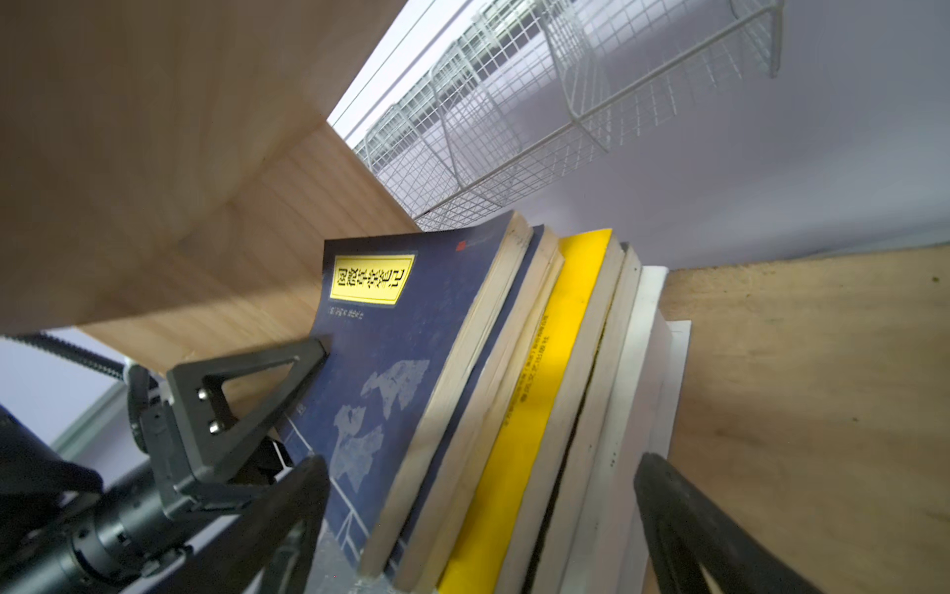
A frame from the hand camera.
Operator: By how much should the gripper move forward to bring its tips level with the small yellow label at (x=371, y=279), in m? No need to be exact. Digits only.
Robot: 0.14
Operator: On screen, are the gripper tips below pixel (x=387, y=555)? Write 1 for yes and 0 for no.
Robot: 0
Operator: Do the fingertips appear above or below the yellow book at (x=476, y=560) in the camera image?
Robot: above
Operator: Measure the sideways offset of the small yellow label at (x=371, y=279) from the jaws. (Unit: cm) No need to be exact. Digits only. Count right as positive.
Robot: -7
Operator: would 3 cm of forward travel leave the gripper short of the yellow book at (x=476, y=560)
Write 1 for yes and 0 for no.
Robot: 0
